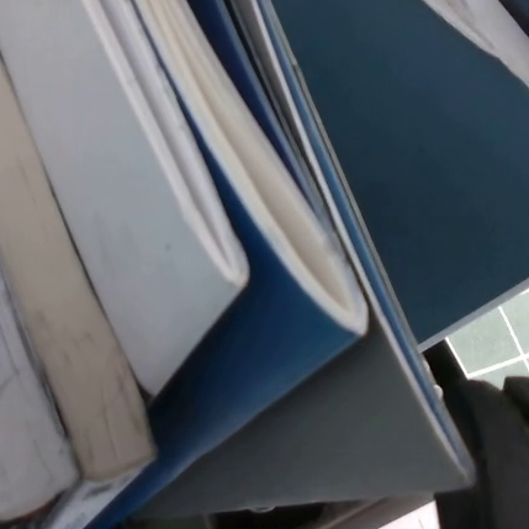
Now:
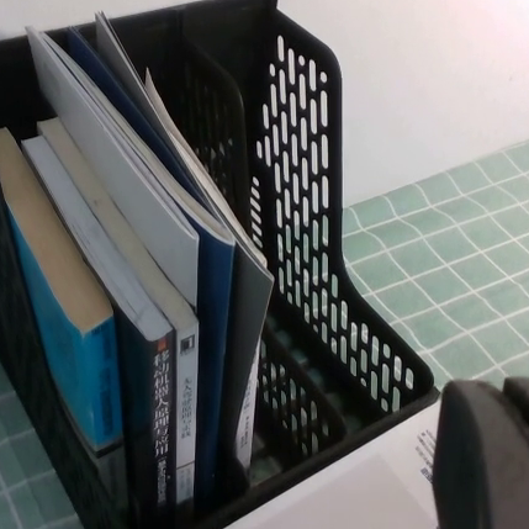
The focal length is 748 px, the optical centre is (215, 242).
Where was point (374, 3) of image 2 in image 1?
out of view
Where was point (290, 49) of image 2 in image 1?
out of view
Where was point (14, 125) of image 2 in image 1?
out of view
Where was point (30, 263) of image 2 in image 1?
out of view
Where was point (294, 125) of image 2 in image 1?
out of view
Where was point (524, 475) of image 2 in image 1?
on the gripper
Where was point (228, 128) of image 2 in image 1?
out of view
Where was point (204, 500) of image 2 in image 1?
out of view
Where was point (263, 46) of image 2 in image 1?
out of view
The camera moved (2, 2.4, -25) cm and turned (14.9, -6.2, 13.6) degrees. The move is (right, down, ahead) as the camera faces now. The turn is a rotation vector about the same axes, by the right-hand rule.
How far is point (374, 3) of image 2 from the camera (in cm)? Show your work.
In image 1: out of view, so can't triangulate
Depth: about 63.1 cm
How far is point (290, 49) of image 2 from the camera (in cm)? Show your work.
In image 1: out of view, so can't triangulate
Depth: about 55.8 cm
